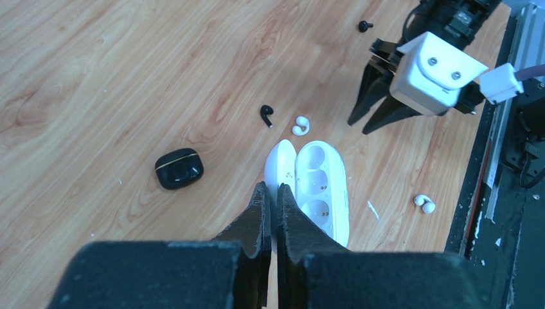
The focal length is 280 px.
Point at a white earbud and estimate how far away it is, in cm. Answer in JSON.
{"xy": [423, 201], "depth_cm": 38.6}
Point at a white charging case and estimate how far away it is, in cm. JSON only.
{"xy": [311, 170], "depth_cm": 15.7}
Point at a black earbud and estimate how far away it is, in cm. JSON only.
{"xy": [267, 111], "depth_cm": 38.4}
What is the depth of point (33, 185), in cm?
31.2
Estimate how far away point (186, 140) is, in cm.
36.1
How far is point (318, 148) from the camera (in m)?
0.16
